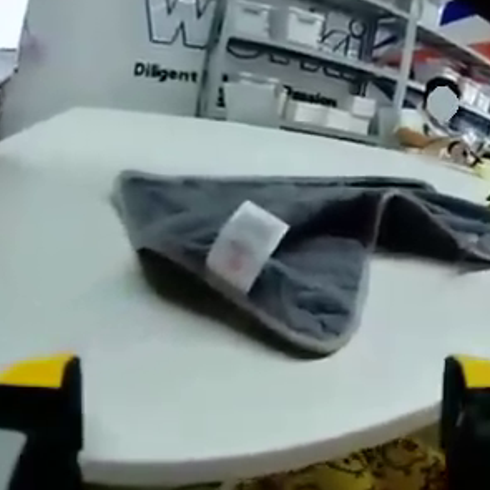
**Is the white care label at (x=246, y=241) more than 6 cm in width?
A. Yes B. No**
B

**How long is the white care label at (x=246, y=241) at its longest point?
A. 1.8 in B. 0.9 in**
A

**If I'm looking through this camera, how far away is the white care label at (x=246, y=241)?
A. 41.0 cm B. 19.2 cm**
B

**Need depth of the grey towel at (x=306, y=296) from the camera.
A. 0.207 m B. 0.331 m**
A

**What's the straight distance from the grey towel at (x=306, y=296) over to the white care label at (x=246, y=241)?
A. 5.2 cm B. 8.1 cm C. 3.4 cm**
A

